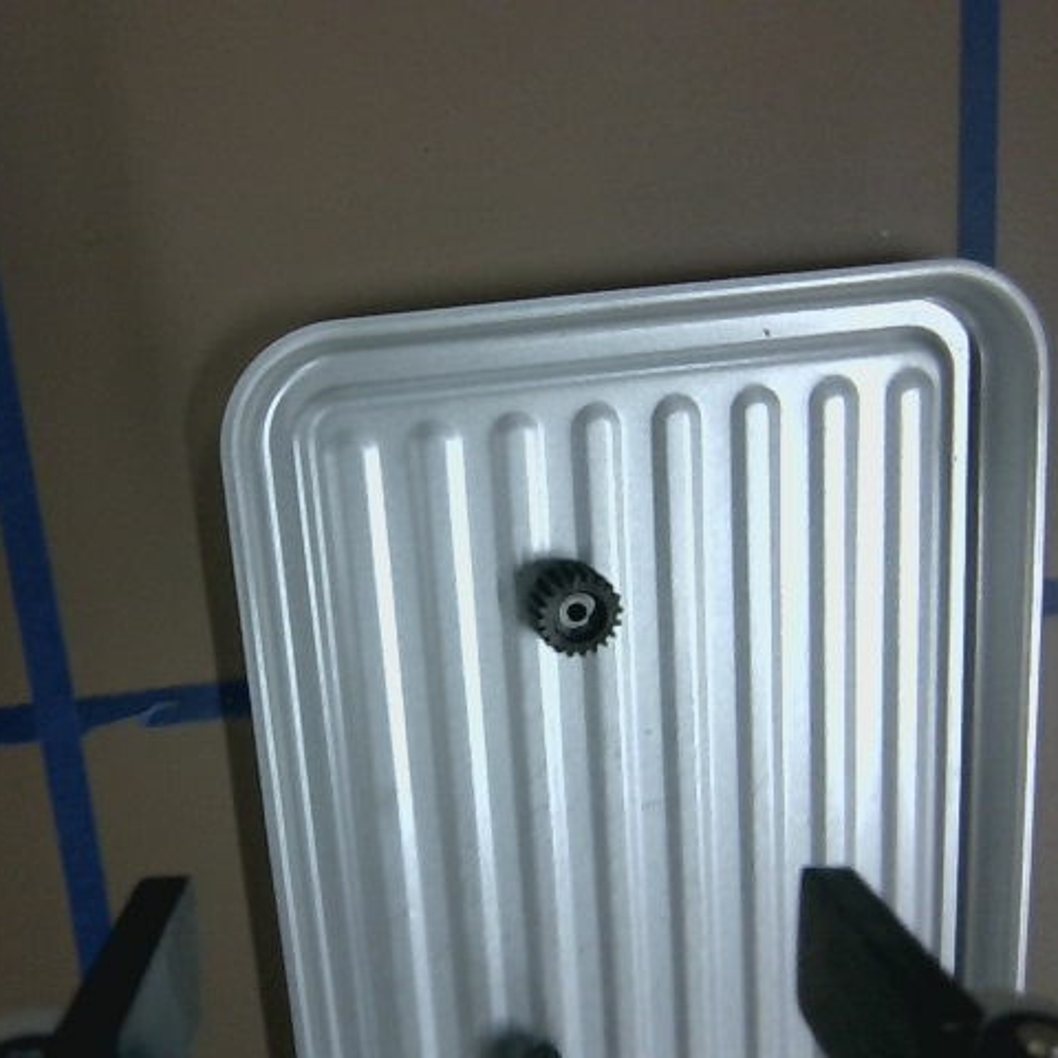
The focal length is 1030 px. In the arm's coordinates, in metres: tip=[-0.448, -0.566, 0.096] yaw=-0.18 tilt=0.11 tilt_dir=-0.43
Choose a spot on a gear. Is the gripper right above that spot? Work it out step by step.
Gear: pixel (569, 609)
Spot straight below the gripper: (421, 704)
Error right in the image ≈ 0.036 m
Error up in the image ≈ 0.025 m
Image right, in the arm's axes = (cos(yaw), sin(yaw)) = (cos(-0.18), sin(-0.18)) = (0.984, -0.179)
Image up, in the arm's axes = (-sin(yaw), cos(yaw)) = (0.179, 0.984)
Move = error right * image right + error up * image up = 0.036 * (0.984, -0.179) + 0.025 * (0.179, 0.984) = (0.040, 0.018) m
New position = tip + move = (-0.448, -0.566) + (0.040, 0.018) = (-0.408, -0.548) m
Distance to move = sqrt(0.040^2 + 0.018^2) = 0.044 m
Lined up (within 0.02 m)? 0.044 >= 0.02, so no
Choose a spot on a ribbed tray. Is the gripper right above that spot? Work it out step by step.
Ribbed tray: pixel (267, 441)
Spot straight below the gripper: (421, 704)
Error right in the image ≈ -0.036 m
Error up in the image ≈ 0.067 m
Image right, in the arm's axes = (cos(yaw), sin(yaw)) = (cos(-0.18), sin(-0.18)) = (0.984, -0.179)
Image up, in the arm's axes = (-sin(yaw), cos(yaw)) = (0.179, 0.984)
Move = error right * image right + error up * image up = -0.036 * (0.984, -0.179) + 0.067 * (0.179, 0.984) = (-0.023, 0.072) m
New position = tip + move = (-0.448, -0.566) + (-0.023, 0.072) = (-0.471, -0.494) m
Distance to move = sqrt((-0.023)^2 + 0.072^2) = 0.076 m
Lined up (within 0.02 m)? 0.076 >= 0.02, so no
